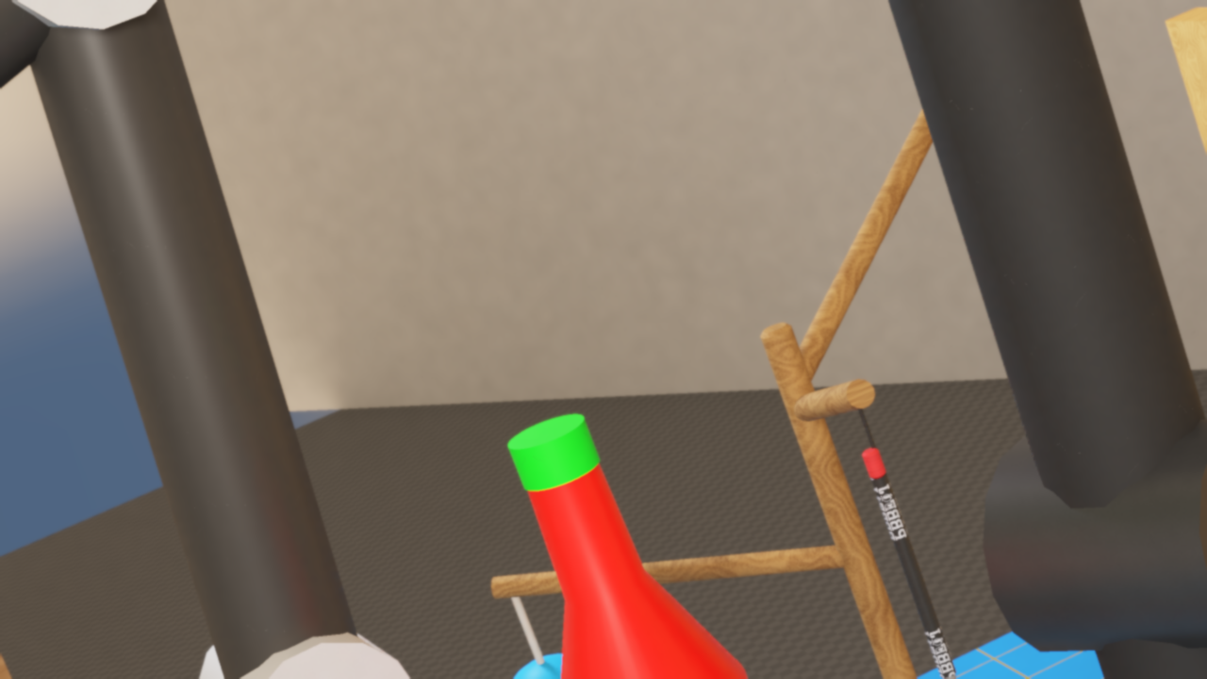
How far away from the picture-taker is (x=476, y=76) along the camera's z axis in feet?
15.780

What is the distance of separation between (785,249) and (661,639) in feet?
11.434

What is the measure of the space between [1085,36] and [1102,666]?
24.6 cm

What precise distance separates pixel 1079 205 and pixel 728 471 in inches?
130.13

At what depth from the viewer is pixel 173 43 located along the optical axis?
3.304ft

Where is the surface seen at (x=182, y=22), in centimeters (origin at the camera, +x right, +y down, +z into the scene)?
(-91.8, -69.2, 547.0)

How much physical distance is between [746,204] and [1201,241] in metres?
0.939

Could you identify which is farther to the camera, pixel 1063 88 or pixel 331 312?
pixel 331 312

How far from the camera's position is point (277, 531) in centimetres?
102.7

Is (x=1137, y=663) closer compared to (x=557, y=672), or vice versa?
(x=1137, y=663)

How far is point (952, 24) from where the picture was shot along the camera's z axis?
0.893 metres

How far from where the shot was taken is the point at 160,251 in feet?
3.277

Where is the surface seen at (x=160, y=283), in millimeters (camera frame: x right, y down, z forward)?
(-177, -22, 1002)

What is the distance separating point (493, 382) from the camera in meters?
5.199

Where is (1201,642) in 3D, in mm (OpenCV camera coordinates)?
(222, 113, 932)

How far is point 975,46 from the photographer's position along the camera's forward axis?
0.893 metres

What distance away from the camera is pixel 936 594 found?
3352mm

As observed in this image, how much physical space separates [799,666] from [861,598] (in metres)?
2.153

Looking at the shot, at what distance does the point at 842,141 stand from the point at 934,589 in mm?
1048

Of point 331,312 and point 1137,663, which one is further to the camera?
point 331,312

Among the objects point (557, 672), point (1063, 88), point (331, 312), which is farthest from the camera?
point (331, 312)

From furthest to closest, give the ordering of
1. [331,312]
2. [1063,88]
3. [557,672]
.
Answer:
[331,312], [557,672], [1063,88]

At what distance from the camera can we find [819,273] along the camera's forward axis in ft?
14.281
